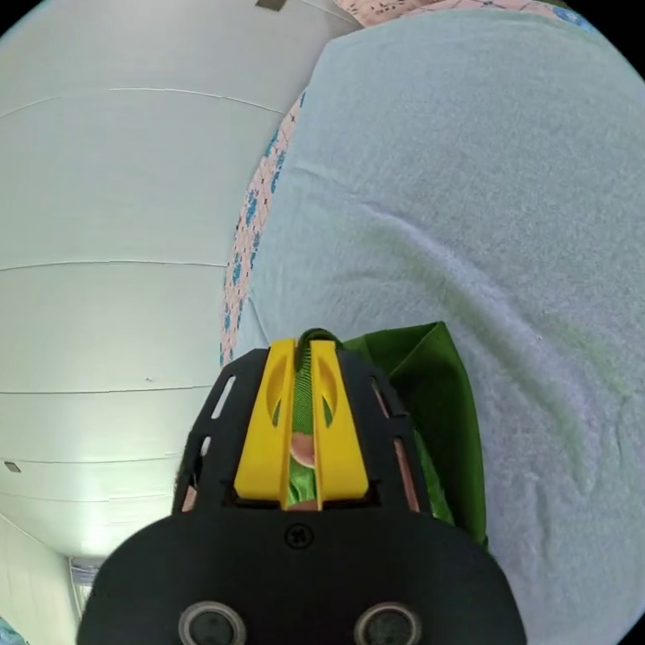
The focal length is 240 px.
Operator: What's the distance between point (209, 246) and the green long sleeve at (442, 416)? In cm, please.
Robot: approximately 90.4 cm
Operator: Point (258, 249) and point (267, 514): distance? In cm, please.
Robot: approximately 58.1 cm
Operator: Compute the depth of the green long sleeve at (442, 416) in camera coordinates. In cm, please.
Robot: approximately 16.4 cm
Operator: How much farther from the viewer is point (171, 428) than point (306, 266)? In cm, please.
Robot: approximately 74.6 cm
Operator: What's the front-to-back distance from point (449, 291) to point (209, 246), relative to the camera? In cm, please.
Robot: approximately 64.2 cm
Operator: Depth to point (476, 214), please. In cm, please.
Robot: approximately 15.5 cm
